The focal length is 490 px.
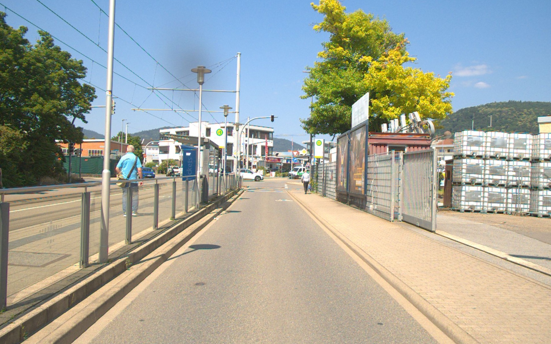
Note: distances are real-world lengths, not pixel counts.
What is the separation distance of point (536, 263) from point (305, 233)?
563 cm

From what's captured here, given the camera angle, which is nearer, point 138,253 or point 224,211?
point 138,253

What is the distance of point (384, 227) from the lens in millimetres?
13121

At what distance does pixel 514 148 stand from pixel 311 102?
1614 cm

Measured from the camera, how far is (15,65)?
35049 millimetres

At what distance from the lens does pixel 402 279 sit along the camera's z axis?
6791 mm

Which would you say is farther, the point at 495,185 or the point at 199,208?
the point at 495,185

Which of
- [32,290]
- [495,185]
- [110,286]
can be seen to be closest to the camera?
[32,290]

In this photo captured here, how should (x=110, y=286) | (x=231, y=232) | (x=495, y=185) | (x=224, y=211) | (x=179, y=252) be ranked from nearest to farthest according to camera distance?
1. (x=110, y=286)
2. (x=179, y=252)
3. (x=231, y=232)
4. (x=224, y=211)
5. (x=495, y=185)

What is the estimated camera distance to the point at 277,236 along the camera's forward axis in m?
11.9

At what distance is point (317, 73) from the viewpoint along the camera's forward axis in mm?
35420

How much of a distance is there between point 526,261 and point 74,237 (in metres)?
7.90

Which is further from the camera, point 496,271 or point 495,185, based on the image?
point 495,185

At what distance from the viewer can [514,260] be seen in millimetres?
8330

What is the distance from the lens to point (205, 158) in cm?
1835

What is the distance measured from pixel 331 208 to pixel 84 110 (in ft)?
89.2

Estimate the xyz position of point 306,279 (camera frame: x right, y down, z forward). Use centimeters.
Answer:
(45, 150, 712)

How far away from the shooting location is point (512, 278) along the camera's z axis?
272 inches

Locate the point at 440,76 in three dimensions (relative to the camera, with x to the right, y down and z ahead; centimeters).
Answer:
(1156, -640, 3406)

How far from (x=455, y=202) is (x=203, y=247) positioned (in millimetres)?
15347

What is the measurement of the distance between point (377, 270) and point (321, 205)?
1396cm

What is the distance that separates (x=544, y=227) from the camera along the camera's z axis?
14176 mm

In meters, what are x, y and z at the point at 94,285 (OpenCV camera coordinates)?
(-2.10, 1.26, 5.67)
